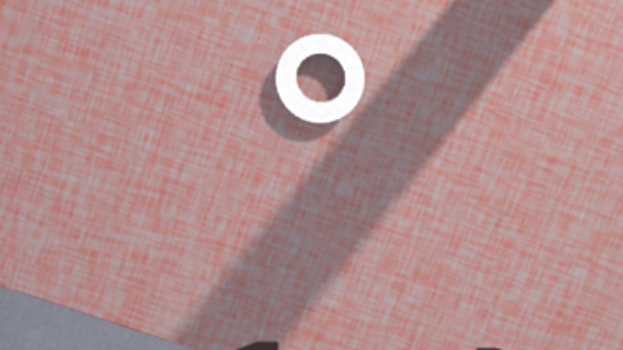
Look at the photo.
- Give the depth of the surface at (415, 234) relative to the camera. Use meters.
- 0.409 metres.
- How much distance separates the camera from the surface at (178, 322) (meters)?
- 0.427 metres.
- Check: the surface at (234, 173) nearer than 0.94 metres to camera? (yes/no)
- Yes.
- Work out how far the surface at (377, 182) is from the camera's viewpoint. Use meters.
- 0.403 metres.
